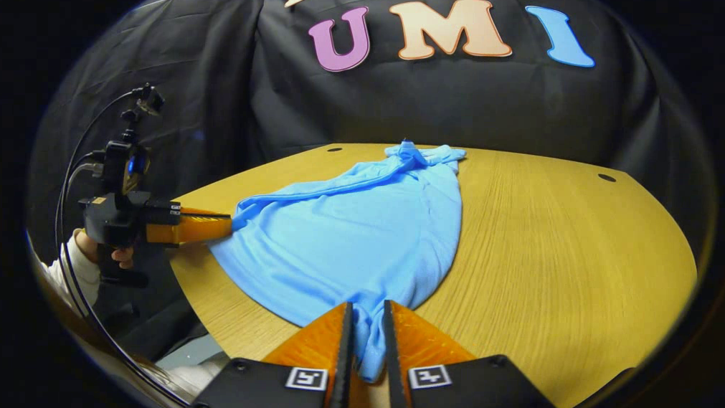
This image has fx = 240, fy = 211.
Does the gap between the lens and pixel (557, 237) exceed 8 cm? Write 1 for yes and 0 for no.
1
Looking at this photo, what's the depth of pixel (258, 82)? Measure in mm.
864 mm
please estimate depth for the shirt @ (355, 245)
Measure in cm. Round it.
23 cm
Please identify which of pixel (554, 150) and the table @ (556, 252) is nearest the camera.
The table @ (556, 252)
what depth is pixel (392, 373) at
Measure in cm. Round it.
6 cm
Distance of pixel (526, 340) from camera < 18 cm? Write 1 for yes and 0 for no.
1
